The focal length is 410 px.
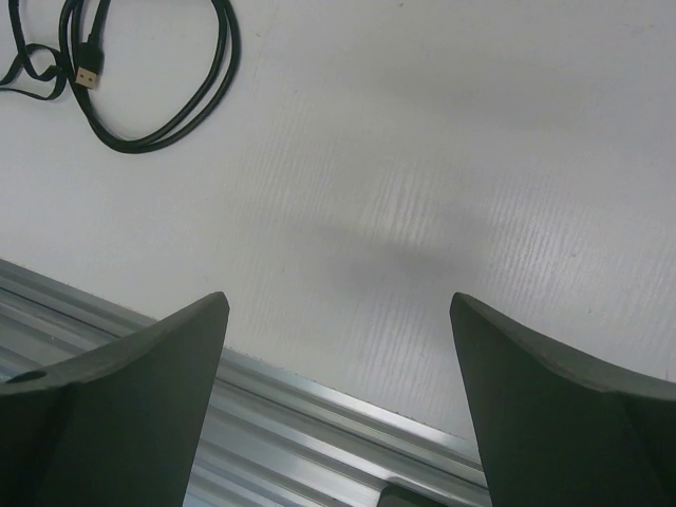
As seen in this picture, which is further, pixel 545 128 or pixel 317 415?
pixel 317 415

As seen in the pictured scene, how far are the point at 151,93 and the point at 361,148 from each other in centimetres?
16.9

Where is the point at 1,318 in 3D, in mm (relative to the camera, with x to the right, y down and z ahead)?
(-305, 54, 369)

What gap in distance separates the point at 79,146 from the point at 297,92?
190 millimetres

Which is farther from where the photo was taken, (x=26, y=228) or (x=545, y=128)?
(x=26, y=228)

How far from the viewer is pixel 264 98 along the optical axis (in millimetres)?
288

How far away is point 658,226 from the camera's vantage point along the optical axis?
23.4cm

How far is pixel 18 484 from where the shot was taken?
0.195 feet

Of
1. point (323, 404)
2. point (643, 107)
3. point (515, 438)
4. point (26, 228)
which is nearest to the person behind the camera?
point (515, 438)

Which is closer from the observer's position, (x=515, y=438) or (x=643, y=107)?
(x=515, y=438)

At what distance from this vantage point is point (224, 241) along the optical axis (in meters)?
0.305

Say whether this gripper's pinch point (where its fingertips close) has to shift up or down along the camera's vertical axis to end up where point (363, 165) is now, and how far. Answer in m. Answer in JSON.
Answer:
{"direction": "up", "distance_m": 0.080}

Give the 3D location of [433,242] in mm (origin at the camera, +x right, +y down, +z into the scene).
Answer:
(61, -11, 267)

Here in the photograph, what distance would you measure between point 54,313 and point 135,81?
8.20 inches

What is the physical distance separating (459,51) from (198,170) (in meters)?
0.197

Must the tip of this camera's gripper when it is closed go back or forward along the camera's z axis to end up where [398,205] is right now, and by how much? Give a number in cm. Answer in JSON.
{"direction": "forward", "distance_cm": 12.1}

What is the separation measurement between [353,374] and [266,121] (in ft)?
0.614

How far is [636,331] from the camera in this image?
241 mm

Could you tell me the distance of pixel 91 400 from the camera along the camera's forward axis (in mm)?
71

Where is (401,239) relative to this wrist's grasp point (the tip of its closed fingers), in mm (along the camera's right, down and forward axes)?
(43, -31, 122)

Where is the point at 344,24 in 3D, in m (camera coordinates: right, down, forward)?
(0.004, -0.154, 0.270)

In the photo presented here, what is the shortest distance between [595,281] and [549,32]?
15.0cm

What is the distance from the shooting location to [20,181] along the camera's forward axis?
0.349m

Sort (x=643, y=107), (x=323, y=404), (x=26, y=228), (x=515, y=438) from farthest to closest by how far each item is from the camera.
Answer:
1. (x=26, y=228)
2. (x=323, y=404)
3. (x=643, y=107)
4. (x=515, y=438)

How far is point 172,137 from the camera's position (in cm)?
30.5

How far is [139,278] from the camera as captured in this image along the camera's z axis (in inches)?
12.87

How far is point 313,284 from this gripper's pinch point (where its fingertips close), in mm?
142
